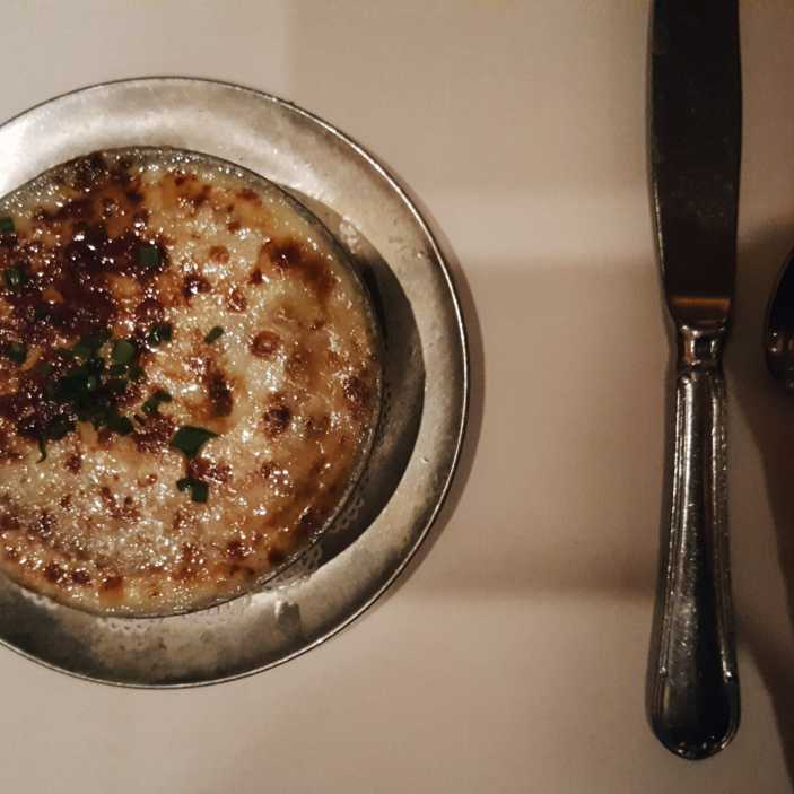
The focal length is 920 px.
Q: From this vantage point, how far off is the metal bowl located at 392,455? No need to be exact.
A: 23 centimetres
Q: For the log: distance between the melted cheese crust located at 221,386 and the knife handle located at 697,569? No need to be exact.
A: 12 centimetres
Q: Give the depth of the surface at 85,192 relative to the camera. No need to be exact.
A: 22 centimetres
Q: Where along the depth axis is the knife handle located at 697,569, counting from the camera? No need to be exact.
A: 22 centimetres
Q: How far apart, point to point, are the metal bowl located at 392,455 and the surface at 593,331? No need to be exact.
A: 6 centimetres
Q: Calculate the distance from the surface at 325,608 to the surface at 130,567. No need to be exact.
A: 5 centimetres
